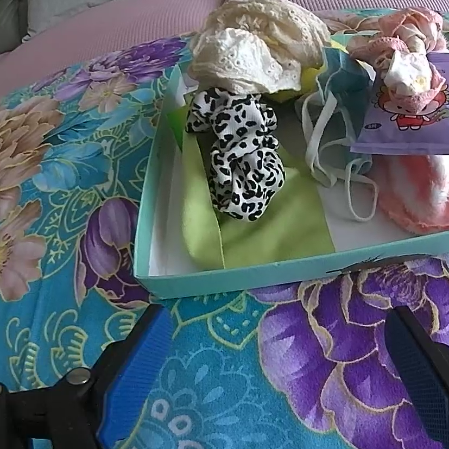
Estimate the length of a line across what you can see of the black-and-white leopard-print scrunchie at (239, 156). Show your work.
Physical size ≈ 7.7 cm
Opposite edges: (218, 88), (263, 213)
Size in pixels = √((263 - 218)² + (213 - 88)²) = 133 px
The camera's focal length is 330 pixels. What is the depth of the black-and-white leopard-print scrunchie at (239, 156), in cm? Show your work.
Distance = focal length · physical size / size in pixels = 330 · 7.7 / 133 = 19.1 cm
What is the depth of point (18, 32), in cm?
81.5
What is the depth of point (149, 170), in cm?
21.4
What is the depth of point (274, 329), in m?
0.167
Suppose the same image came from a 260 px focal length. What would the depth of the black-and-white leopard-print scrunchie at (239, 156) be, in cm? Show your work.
Distance = focal length · physical size / size in pixels = 260 · 7.7 / 133 = 15.1 cm
